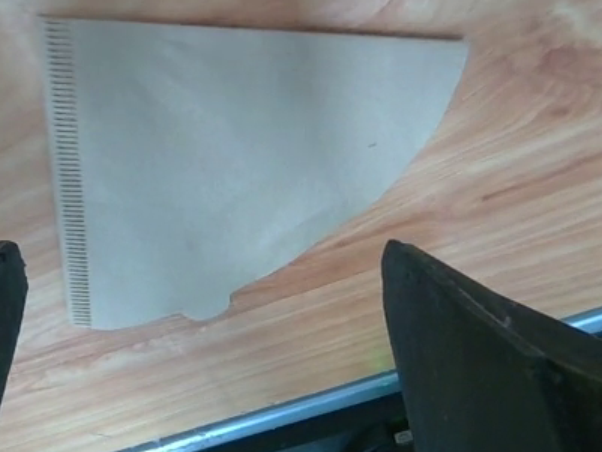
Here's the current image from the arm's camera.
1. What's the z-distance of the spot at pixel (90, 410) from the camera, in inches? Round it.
~10 in
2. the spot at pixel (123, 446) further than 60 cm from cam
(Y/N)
N
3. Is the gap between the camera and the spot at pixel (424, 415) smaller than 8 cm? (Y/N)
N
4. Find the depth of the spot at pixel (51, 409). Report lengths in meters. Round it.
~0.25 m
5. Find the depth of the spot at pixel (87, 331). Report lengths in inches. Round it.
~9 in
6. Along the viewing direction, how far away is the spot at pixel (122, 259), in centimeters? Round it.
~21 cm
